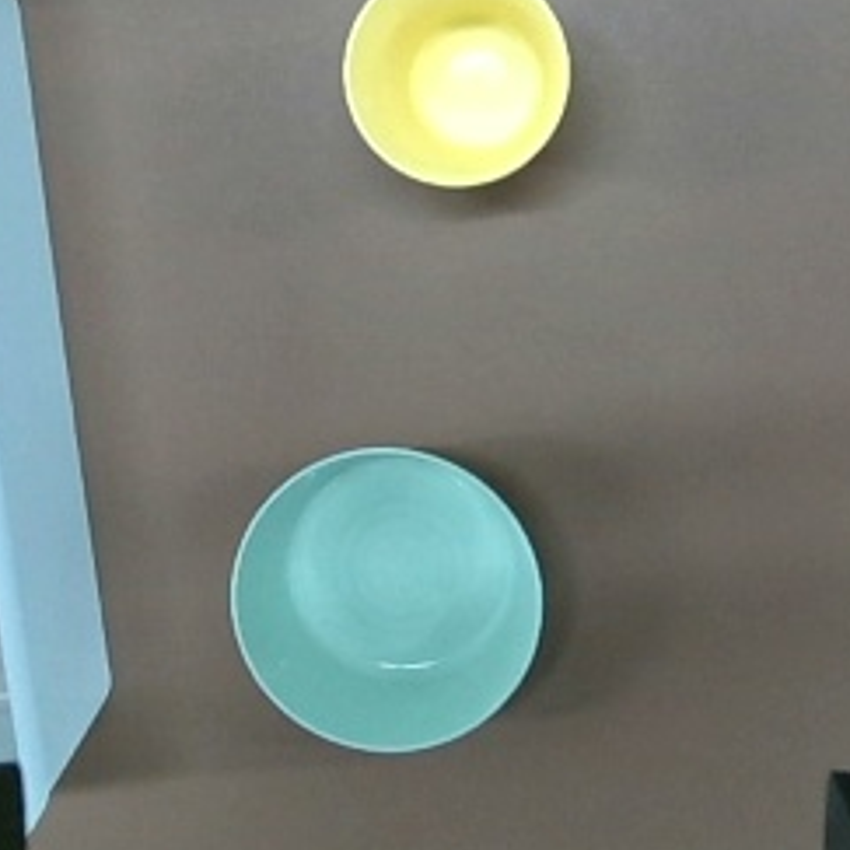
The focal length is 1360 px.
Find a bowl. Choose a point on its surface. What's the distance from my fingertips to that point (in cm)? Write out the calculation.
Where the fingertips would meet: at (432, 793), depth: about 16.4 cm
Bowl: at (386, 599), depth: about 56.3 cm
Ahead = object depth - fingertip depth = 56.3 - 16.4 = 39.9 cm
Right of the fingertips: about -4.4 cm
Down from the fingertips: about 7.0 cm
Distance = sqrt(ahead^2 + right^2 + down^2) = sqrt(39.9^2 + (-4.4)^2 + 7.0^2) = 40.7 cm
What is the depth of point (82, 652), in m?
0.538
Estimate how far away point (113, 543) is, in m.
0.565
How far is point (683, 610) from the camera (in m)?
0.557
